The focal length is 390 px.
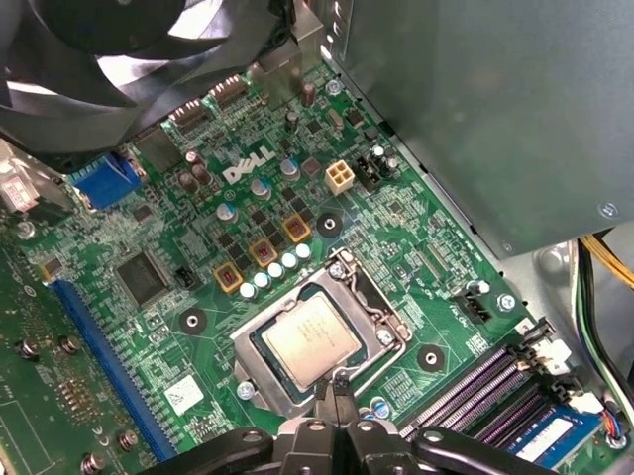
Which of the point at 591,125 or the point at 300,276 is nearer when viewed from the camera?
the point at 591,125

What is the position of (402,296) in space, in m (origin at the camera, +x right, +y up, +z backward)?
(0.039, -0.025, -0.180)

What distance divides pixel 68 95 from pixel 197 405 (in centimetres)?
12.8

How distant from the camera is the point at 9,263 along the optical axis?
0.148m

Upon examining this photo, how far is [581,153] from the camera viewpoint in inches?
4.59

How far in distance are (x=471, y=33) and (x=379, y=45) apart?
2.13 inches

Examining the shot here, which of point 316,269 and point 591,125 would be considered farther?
point 316,269

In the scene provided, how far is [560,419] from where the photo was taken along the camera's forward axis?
155 mm

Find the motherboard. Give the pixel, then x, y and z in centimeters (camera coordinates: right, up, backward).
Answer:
(199, 359), at (-5.2, -5.2, -17.2)

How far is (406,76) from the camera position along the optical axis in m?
0.168

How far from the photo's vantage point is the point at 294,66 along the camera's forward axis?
18.0 centimetres

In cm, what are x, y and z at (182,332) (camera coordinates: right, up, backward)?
(-6.0, -4.0, -17.4)

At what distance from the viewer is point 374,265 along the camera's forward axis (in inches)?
7.20

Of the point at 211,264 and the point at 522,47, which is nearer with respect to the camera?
the point at 522,47

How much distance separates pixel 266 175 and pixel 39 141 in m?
0.096

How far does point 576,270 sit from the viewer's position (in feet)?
0.572

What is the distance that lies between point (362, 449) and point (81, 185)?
146 millimetres

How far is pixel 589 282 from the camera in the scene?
6.68 inches
